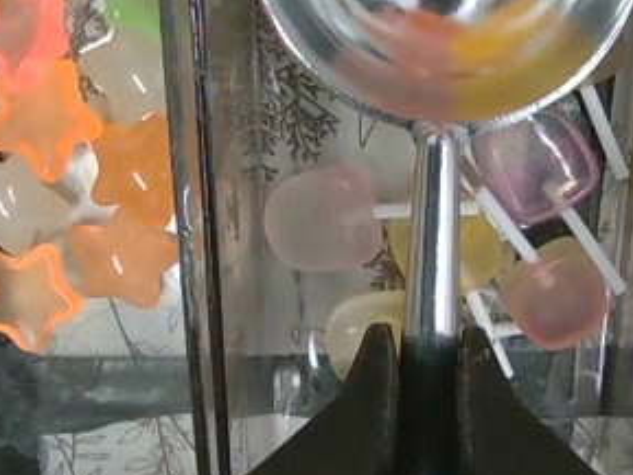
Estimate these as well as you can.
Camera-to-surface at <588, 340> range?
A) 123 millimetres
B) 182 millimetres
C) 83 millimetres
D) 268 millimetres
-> B
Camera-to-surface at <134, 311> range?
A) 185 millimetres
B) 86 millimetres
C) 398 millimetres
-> A
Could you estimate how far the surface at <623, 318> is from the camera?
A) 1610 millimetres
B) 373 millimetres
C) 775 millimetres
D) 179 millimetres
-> D
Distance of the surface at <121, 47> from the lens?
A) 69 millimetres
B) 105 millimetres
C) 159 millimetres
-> C
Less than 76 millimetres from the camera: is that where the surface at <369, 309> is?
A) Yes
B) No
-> B
